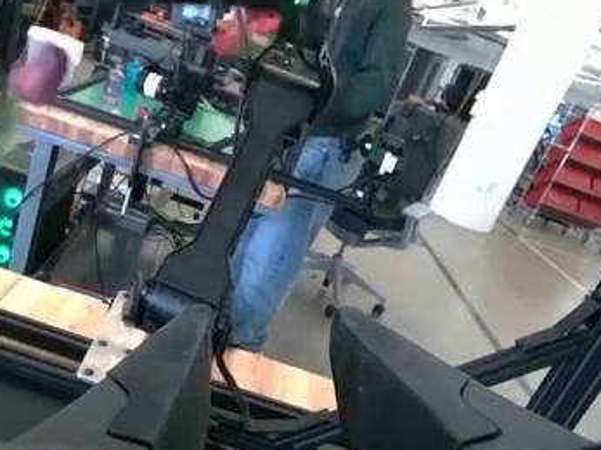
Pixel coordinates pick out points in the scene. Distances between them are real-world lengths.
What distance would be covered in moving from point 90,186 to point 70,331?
2228 millimetres

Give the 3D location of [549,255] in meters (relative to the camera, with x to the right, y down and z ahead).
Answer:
(2.295, 0.288, 5.558)

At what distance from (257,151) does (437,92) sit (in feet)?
15.737

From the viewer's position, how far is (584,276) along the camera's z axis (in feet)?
17.530

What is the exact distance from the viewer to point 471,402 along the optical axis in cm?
7.2

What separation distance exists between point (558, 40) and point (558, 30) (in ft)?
0.263

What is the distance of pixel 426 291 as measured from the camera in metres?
3.893

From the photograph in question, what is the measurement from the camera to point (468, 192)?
17.090ft

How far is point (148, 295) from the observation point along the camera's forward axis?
49.0 centimetres

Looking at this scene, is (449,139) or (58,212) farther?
(449,139)

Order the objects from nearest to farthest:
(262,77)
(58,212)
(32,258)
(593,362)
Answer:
(593,362) < (262,77) < (32,258) < (58,212)

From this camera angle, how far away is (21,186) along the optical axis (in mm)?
1889

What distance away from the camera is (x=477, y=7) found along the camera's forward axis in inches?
191.16

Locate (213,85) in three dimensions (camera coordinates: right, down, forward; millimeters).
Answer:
(-271, -429, 1720)

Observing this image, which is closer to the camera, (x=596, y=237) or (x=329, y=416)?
(x=329, y=416)

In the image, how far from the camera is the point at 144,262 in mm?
2308

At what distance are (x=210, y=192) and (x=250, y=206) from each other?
1036 millimetres

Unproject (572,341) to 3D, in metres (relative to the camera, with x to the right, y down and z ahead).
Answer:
(0.240, 0.105, 0.532)

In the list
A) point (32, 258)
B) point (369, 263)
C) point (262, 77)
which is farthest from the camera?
point (369, 263)

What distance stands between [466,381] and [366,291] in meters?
3.443

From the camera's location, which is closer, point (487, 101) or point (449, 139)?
point (449, 139)

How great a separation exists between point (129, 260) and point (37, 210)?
0.725 metres

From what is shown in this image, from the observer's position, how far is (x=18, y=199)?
1901mm
